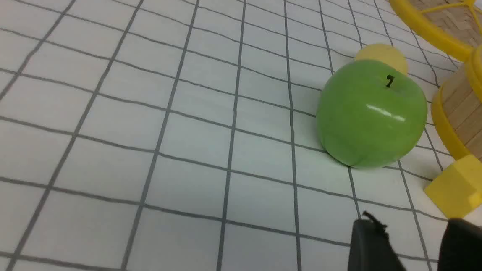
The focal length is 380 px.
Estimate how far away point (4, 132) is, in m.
0.210
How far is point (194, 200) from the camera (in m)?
0.225
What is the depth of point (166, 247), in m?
0.200
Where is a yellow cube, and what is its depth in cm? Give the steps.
Pixel: (466, 185)
Endpoints: (446, 168), (478, 205)
Span in pixels = √((478 - 446)² + (205 - 168)²) = 49 px
True span ≈ 3.5 cm
Distance from the camera = focal length · true span / span in pixels = 380 · 3.5 / 49 = 27.1 cm
